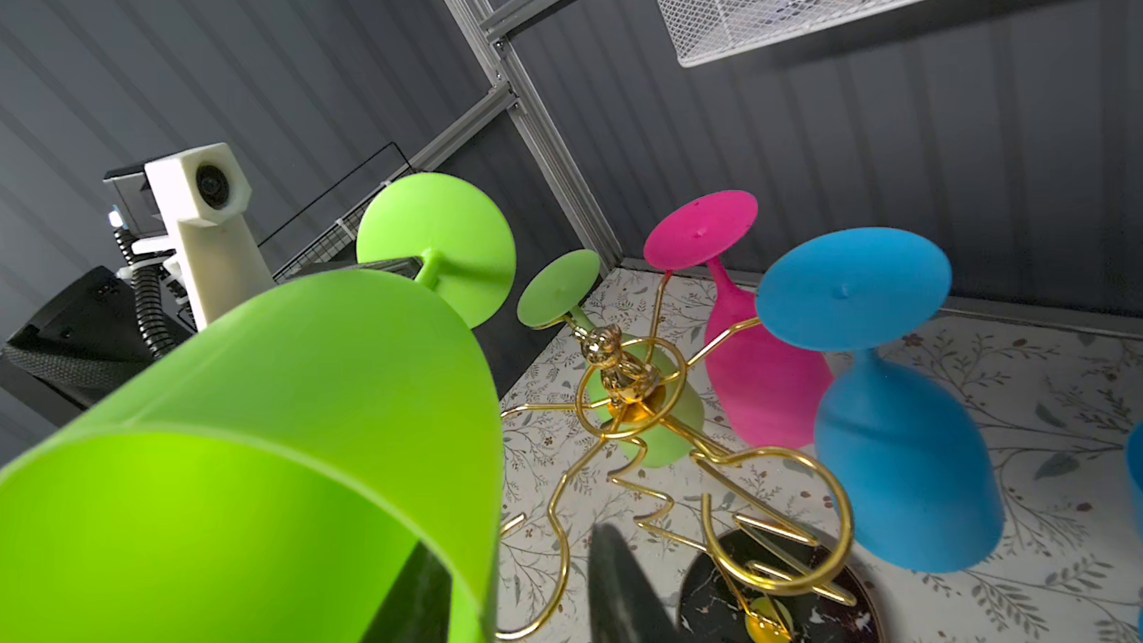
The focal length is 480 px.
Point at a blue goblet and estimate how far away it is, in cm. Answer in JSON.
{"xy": [858, 283], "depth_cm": 21.9}
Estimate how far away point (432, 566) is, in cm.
7.9
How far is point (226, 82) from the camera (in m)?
0.633
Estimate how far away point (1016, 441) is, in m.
0.399
